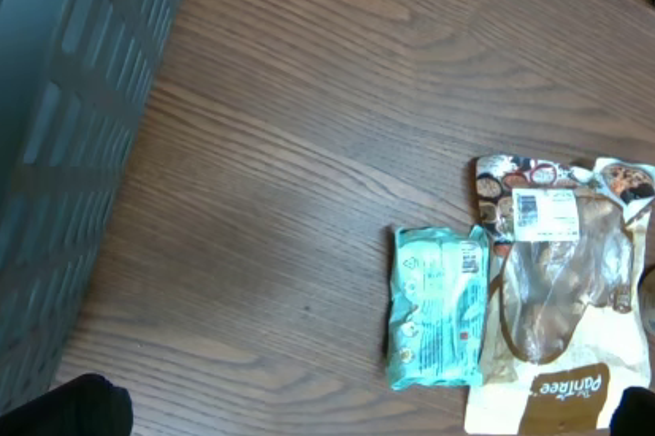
> Estimate the left/right move needed to align the gripper with the pale green packet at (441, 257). Answer in cm. Digits only. Use signs: + is left.
-5.4
> tcp to the pale green packet along the approach axis, how far
Answer in cm. Digits only.
26.2
